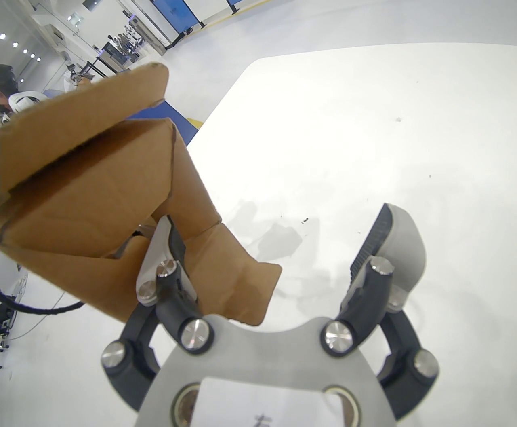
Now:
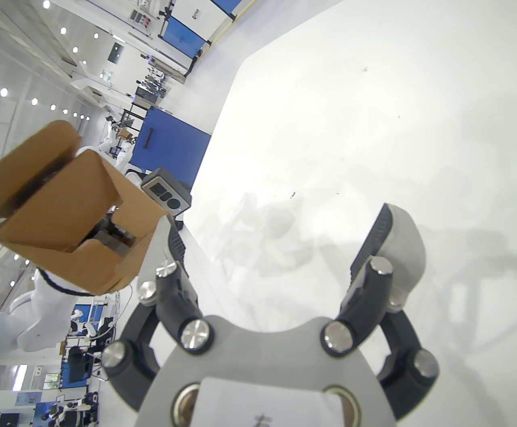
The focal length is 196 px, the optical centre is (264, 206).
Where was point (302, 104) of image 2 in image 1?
[322, 128]
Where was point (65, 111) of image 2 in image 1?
[15, 45]
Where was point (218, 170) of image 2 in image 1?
[207, 165]
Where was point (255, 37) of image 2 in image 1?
[251, 38]
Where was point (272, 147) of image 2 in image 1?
[282, 160]
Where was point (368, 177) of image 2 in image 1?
hidden
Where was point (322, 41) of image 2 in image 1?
[350, 73]
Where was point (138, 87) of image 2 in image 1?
[108, 43]
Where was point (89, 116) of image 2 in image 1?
[41, 57]
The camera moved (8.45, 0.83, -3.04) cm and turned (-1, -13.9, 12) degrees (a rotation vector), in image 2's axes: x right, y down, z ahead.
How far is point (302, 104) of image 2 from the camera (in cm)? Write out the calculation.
In image 1: (322, 128)
Lens distortion: small
With the camera's turn undone = (322, 128) rotated by (1, 13.9, -12) degrees = (358, 99)
Shift in x = 358 − 302 = 56 px
Pixels from centre = 358 − 264 = 94 px
Depth = (focal length × move right − pixels from centre × move ahead) ÷ shift = (196 × 8.45 − 94 × (-3.04)) ÷ 56 = (1656.2 − (-285.76)) ÷ 56 = 1941.96 ÷ 56 = 34.7 cm
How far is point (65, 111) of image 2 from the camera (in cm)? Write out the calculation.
In image 1: (15, 45)
Lens distortion: too large to triangulate
Estimated depth ≈ 460.0 cm
